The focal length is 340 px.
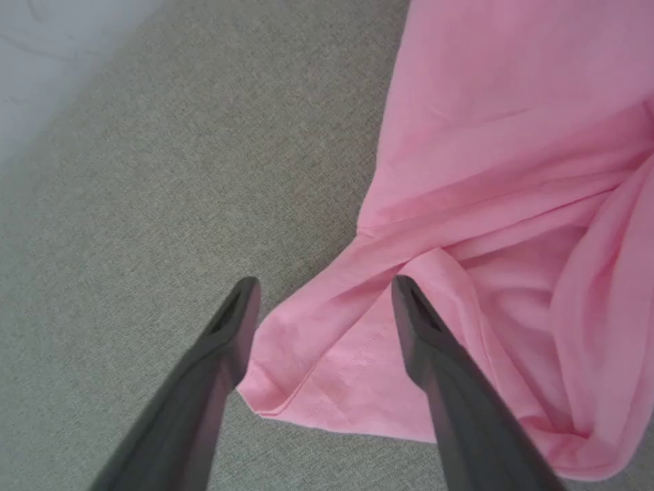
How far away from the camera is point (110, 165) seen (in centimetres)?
23.9

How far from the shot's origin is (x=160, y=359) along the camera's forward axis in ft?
0.664

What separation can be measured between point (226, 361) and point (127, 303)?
0.561 ft

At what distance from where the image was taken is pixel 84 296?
228 mm

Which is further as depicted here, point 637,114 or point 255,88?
point 255,88

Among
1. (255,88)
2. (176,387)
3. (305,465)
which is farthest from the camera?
(255,88)

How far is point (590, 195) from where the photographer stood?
12.6 cm

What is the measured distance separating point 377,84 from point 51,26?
1.082 ft

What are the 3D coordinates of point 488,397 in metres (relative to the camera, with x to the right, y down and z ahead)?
(0.030, 0.028, 0.061)

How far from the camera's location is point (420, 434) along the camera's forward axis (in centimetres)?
15.0

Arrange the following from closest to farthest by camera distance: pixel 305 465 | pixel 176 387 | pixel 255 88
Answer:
pixel 176 387 < pixel 305 465 < pixel 255 88

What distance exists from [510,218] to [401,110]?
0.066 meters

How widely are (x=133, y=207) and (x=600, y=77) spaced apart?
25.9 centimetres

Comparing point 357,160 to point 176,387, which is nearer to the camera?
point 176,387

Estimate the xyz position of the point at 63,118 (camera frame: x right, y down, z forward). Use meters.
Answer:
(-0.215, -0.104, 0.269)

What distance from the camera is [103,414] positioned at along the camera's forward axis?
213 mm

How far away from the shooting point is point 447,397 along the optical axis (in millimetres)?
66

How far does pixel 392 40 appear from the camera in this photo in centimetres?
18.4

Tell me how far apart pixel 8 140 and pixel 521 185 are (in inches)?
20.22

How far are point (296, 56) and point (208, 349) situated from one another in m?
0.188

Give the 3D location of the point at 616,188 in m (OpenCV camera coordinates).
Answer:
(0.112, -0.022, 0.122)

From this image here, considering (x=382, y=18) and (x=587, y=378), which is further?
(x=382, y=18)

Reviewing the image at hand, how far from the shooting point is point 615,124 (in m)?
0.123
